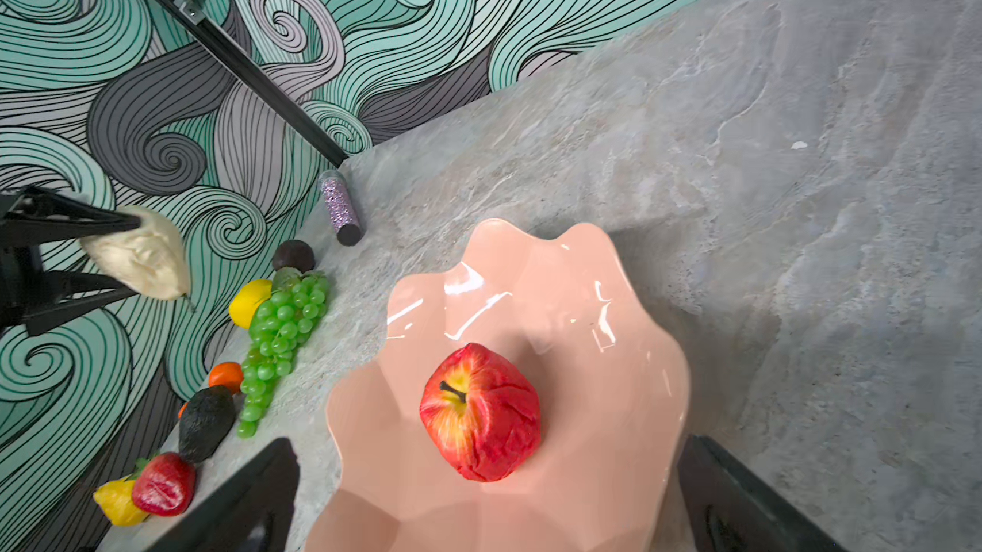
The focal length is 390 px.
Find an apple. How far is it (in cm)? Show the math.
Pixel: (481, 406)
Edges: (441, 452), (521, 374)
Apparent size = √((521 - 441)² + (452 - 374)²) = 112 px
Actual size ≈ 6.2 cm
Distance from the camera = focal length · actual size / apparent size = 390 · 6.2 / 112 = 21.6 cm
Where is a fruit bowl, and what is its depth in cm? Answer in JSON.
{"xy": [558, 525], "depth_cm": 20.8}
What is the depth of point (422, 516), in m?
0.252
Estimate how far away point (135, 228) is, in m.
0.340
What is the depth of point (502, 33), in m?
0.578
